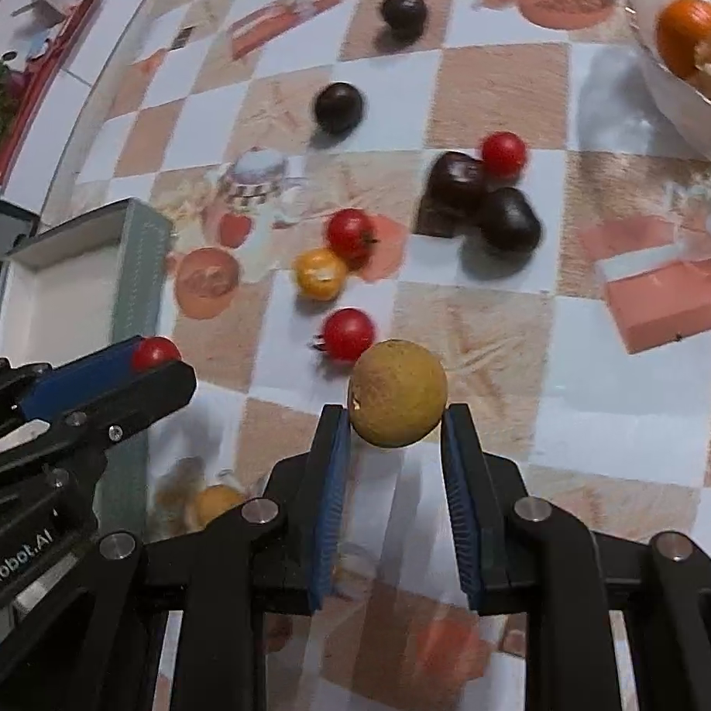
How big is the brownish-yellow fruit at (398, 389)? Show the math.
Real span: about 2.7 cm
Edges: (398, 339), (398, 448)
Span in the image = 448 - 339 = 109 px
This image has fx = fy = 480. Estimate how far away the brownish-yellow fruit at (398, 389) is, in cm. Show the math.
Distance = focal length * real span / span in the image = 480 * 2.7 / 109 = 11.9 cm
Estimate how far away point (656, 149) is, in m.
0.167
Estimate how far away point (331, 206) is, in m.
0.223
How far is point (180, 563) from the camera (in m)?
0.065
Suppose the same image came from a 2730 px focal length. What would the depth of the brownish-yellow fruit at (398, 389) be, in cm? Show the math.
Distance = focal length * real span / span in the image = 2730 * 2.7 / 109 = 67.6 cm
